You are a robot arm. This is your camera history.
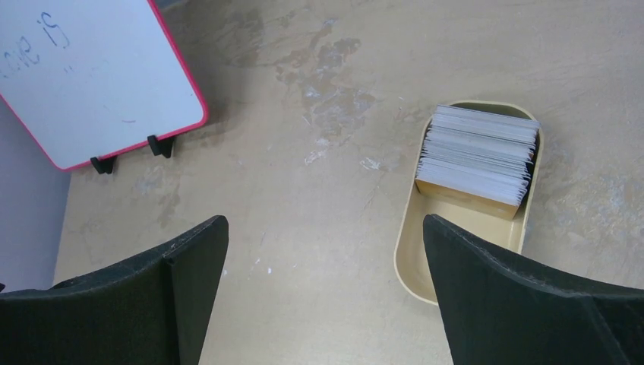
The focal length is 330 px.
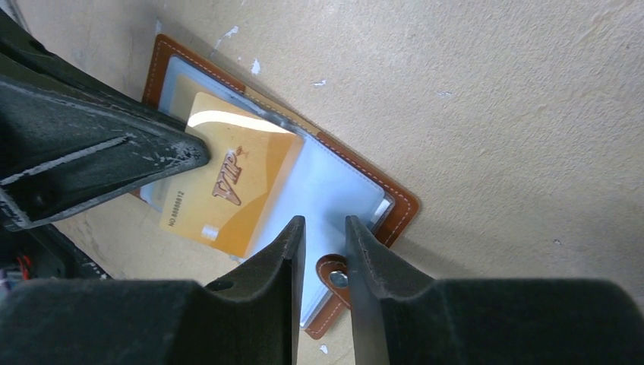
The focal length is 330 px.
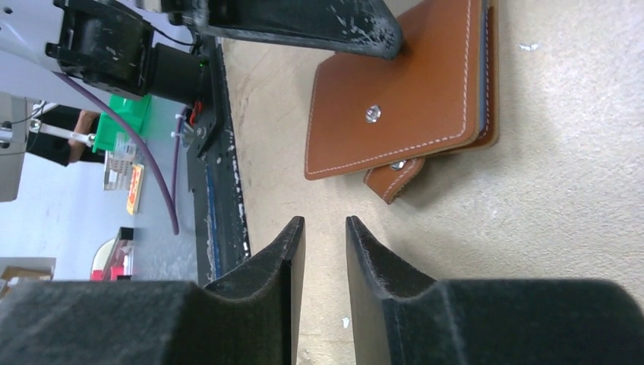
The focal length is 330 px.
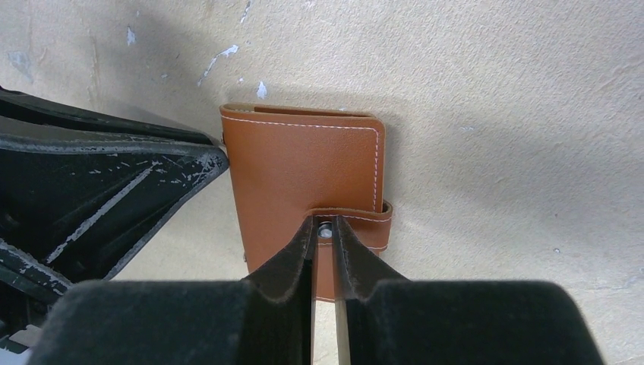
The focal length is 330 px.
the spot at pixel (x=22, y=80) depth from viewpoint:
19.3 cm
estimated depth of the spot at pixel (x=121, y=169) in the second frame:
15.3 cm
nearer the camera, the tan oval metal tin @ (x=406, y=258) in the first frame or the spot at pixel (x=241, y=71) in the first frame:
the tan oval metal tin @ (x=406, y=258) in the first frame
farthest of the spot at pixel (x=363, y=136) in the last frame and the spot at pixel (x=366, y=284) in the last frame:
the spot at pixel (x=363, y=136) in the last frame
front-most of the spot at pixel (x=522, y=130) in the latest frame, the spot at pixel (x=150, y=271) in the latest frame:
the spot at pixel (x=522, y=130) in the latest frame
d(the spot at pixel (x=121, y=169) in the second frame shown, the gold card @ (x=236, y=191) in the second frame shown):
5.3 cm
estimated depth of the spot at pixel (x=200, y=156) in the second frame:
16.0 cm
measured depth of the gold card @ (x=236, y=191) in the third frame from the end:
17.3 cm
